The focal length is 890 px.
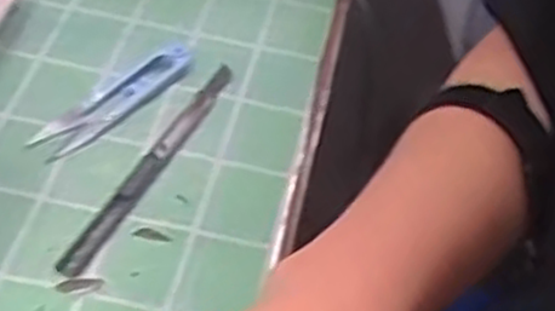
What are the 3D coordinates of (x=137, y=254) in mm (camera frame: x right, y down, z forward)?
(-66, 47, 421)

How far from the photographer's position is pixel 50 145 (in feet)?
1.522

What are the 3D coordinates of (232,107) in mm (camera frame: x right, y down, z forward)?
(-25, -27, 497)

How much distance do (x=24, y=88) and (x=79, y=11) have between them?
72 mm

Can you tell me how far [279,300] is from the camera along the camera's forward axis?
1.043 feet

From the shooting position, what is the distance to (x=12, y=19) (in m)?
0.523

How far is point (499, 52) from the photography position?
1.439ft

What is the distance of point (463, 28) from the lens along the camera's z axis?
2.825 feet

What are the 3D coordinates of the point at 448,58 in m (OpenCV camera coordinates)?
(0.172, -0.097, 0.894)

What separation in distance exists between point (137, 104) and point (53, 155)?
5.4 centimetres

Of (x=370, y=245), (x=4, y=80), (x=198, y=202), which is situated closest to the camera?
(x=370, y=245)

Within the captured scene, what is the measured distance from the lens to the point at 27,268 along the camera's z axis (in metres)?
0.412

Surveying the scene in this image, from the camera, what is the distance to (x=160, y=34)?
0.531 metres

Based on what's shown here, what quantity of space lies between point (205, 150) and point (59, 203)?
8.0 cm

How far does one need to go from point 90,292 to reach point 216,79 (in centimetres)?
15.5

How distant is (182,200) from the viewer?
0.446 m

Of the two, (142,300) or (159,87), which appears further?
(159,87)

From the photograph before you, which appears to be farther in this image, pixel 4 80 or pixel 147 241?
pixel 4 80

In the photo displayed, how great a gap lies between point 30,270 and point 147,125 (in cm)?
10.7

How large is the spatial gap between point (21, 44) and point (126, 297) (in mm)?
184

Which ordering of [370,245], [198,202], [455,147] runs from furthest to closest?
[198,202], [455,147], [370,245]

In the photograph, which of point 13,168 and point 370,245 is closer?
point 370,245

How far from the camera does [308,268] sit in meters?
0.329
